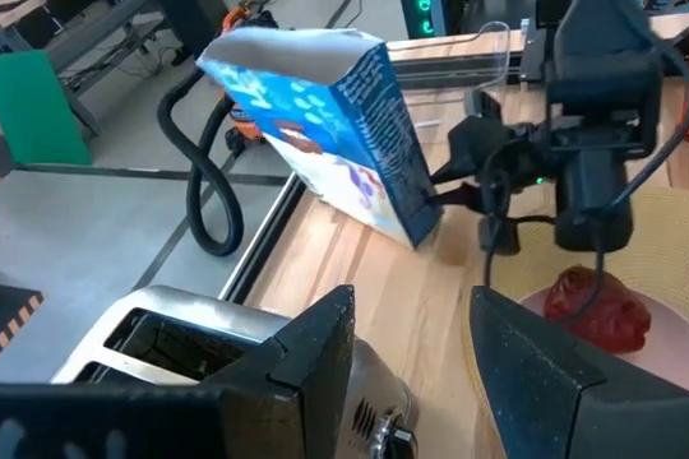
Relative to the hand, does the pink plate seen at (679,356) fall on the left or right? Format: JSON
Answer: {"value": "right"}
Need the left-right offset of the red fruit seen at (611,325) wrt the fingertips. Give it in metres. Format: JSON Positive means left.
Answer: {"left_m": -0.185}
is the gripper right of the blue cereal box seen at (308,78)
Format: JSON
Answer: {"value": true}
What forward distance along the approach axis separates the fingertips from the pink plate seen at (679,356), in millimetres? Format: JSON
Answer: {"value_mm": 210}
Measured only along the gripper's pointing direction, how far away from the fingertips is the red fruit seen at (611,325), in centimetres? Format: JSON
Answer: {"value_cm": 20.5}
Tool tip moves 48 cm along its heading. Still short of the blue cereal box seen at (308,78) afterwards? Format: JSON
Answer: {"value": false}
